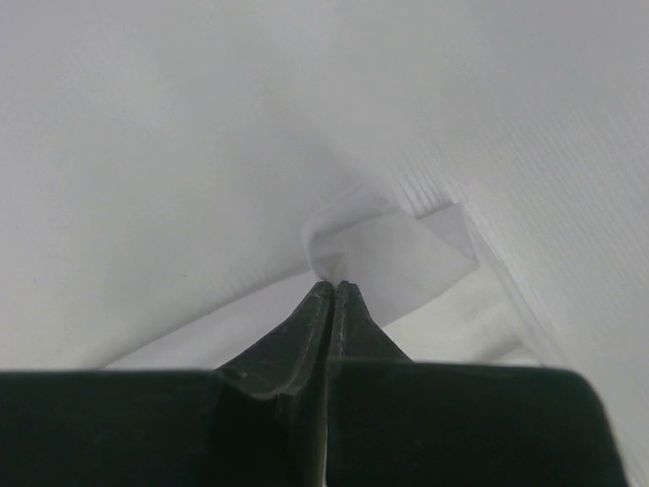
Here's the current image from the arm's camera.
the spot at (622, 390) to the white t-shirt located at (378, 249) dist: 153 mm
the spot at (201, 239) depth from viewpoint: 248 mm
camera depth of the spot at (299, 168): 239 mm
measured depth of the white t-shirt located at (378, 249): 235 mm
depth at the spot at (35, 203): 258 mm
the spot at (548, 59) z-depth: 219 mm
